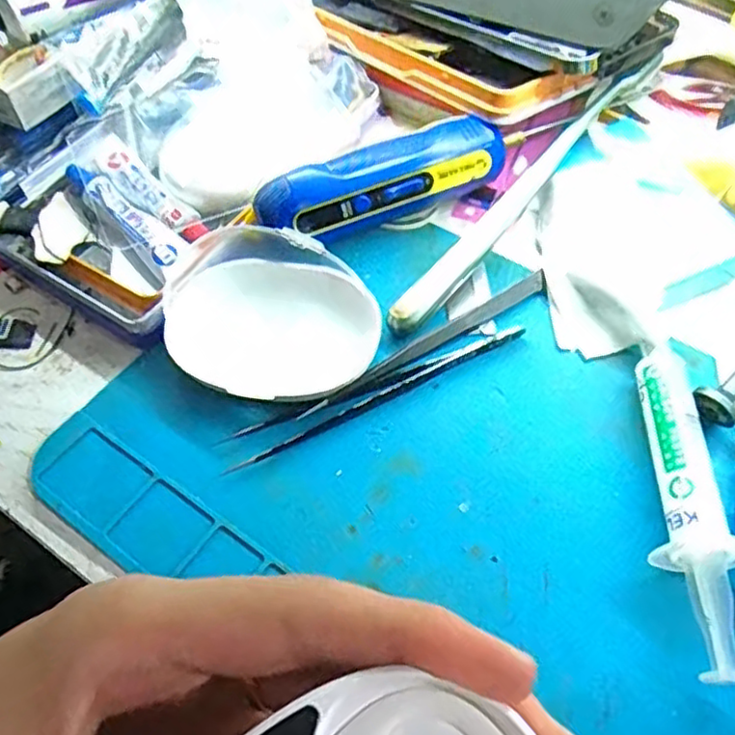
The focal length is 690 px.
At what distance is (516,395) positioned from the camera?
27.2 centimetres

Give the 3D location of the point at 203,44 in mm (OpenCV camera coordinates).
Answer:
(-81, -159, 340)

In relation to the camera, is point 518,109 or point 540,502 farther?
point 518,109

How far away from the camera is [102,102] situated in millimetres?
338

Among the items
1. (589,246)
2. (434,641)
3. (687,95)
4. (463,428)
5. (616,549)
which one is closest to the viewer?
(434,641)

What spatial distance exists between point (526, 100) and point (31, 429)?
254 millimetres

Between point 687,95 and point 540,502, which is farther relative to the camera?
point 687,95

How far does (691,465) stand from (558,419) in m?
0.05

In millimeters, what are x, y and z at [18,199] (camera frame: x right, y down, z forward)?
(-165, -80, 326)

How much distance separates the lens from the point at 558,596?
23.0 cm

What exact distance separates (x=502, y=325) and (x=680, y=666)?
14.0 centimetres

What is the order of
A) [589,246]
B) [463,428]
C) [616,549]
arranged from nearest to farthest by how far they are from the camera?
[616,549] → [463,428] → [589,246]

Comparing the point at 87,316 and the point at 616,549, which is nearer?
the point at 616,549

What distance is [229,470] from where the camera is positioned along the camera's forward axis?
0.26 m

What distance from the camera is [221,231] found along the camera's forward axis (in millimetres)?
298

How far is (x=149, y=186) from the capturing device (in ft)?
1.06

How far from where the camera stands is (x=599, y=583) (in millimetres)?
231

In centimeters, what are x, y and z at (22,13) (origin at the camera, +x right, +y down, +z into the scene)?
(-17.5, -17.9, 34.9)

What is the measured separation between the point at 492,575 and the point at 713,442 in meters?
0.10

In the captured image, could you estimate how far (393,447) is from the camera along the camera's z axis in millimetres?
262

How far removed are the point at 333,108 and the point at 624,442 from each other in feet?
0.73

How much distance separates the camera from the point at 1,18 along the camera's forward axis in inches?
13.85

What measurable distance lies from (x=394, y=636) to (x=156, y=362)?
0.19m
